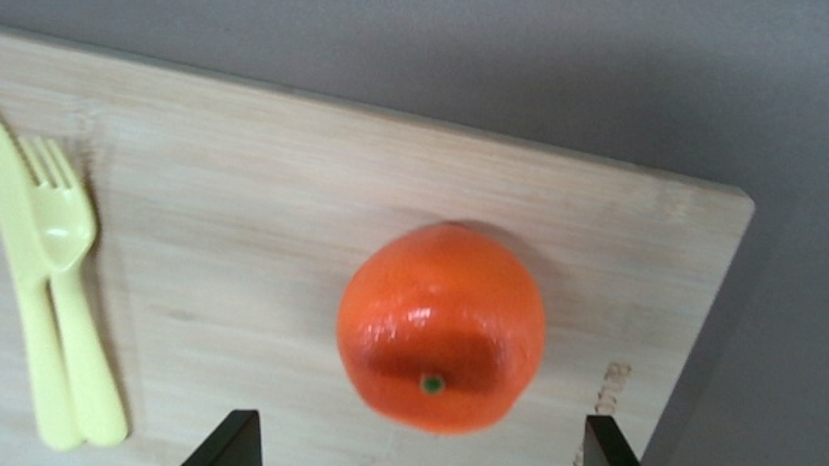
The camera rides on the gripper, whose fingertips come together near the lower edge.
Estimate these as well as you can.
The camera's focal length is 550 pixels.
the yellow plastic fork near column 64, row 289 left or right of hand - Left
